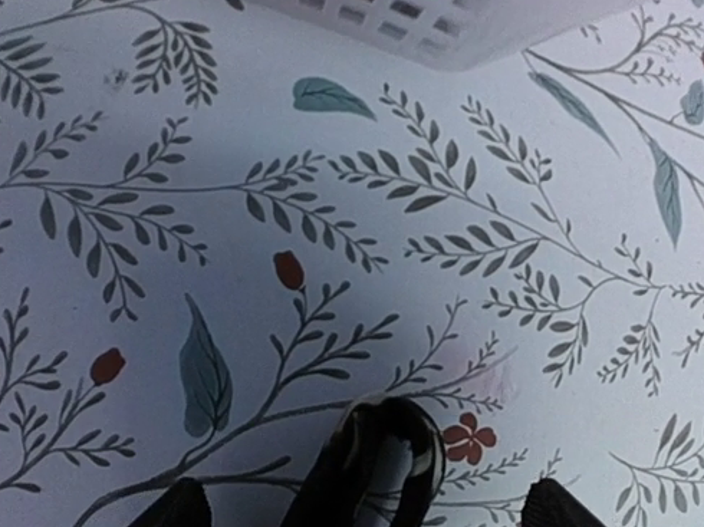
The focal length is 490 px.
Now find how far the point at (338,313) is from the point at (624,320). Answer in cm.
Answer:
Going straight from the point at (624,320) to the point at (338,313) covers 9.1 centimetres.
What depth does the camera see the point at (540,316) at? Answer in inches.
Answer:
The depth of the point at (540,316) is 5.2 inches.
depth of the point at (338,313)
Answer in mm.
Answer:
Along the camera's viewing axis, the point at (338,313) is 119 millimetres out.
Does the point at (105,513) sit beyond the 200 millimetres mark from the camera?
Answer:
No.
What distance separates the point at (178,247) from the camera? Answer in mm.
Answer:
The point at (178,247) has a depth from the camera of 114 millimetres.
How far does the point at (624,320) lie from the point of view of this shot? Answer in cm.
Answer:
The estimated depth of the point at (624,320) from the camera is 13.7 centimetres.
